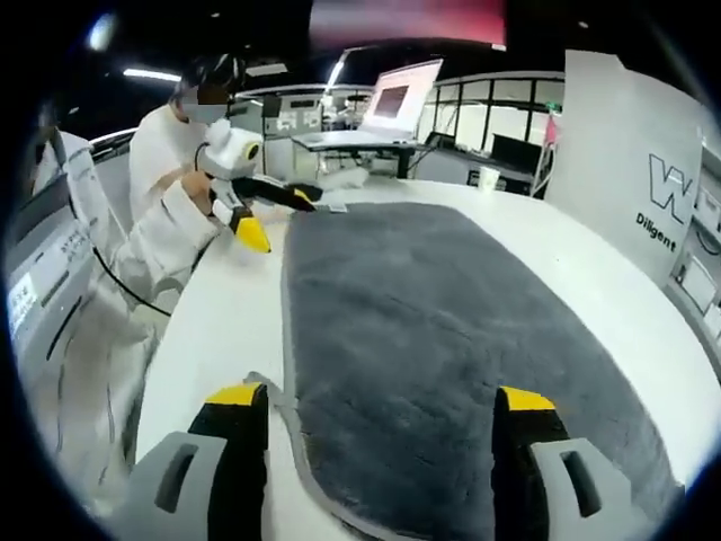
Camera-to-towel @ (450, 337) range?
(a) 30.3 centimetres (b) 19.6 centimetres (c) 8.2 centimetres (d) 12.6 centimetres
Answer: (b)
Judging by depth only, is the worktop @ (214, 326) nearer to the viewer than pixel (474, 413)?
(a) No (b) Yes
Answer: (a)
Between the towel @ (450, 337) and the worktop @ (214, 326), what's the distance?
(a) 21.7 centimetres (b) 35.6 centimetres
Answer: (a)
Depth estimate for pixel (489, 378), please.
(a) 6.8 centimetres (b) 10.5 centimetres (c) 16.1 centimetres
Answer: (c)
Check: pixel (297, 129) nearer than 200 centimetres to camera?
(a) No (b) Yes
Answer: (a)
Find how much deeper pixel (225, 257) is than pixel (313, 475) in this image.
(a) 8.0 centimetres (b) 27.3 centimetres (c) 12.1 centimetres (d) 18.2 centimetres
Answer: (d)
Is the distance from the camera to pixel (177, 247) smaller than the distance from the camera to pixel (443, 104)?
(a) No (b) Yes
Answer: (b)
